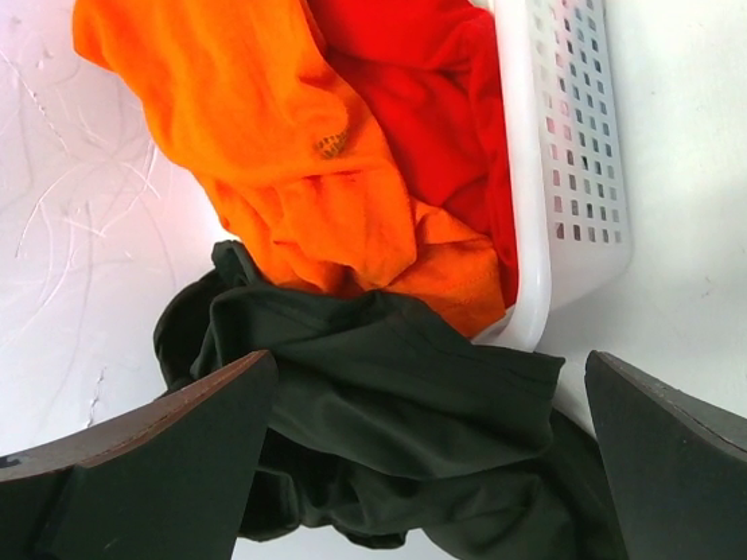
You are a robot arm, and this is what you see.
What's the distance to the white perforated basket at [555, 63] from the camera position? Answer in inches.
8.5
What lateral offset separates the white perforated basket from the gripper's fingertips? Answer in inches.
right: 2.0
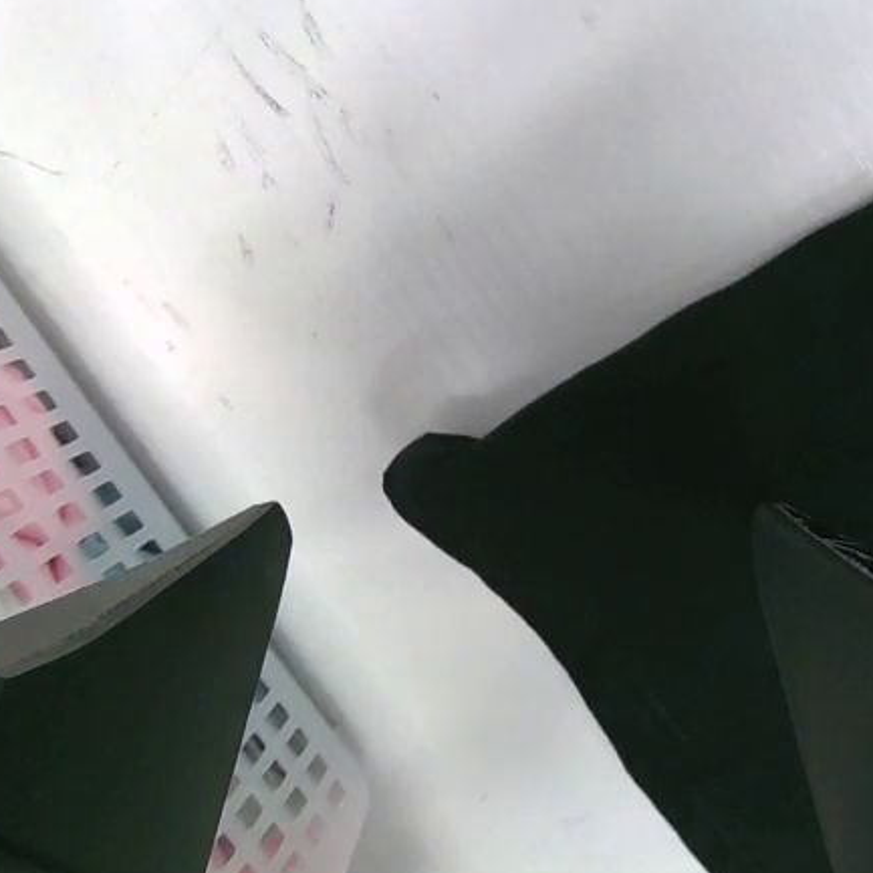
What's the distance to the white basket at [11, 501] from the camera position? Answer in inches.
7.9
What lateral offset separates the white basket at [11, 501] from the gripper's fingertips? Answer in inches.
left: 5.1
